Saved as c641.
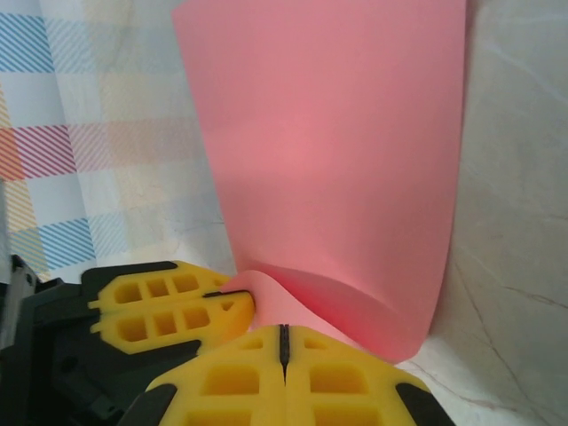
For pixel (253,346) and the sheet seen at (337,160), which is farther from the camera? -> The sheet seen at (337,160).
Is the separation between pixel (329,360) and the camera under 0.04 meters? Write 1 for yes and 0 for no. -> 0
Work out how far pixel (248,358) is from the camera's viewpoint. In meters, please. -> 0.072 meters.
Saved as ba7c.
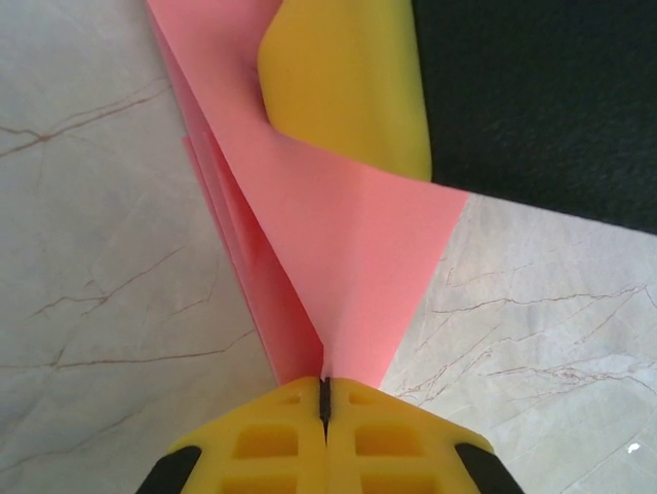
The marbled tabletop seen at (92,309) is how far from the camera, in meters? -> 0.074 meters.
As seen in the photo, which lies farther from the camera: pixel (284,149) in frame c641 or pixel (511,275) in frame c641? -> Pixel (284,149) in frame c641.
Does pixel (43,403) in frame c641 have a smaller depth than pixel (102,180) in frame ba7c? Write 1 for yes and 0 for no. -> 0
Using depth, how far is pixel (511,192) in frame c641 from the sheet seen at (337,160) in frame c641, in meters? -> 0.047 meters.
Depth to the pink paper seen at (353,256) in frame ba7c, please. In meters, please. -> 0.095 meters.
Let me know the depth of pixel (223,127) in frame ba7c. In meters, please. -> 0.077 meters.
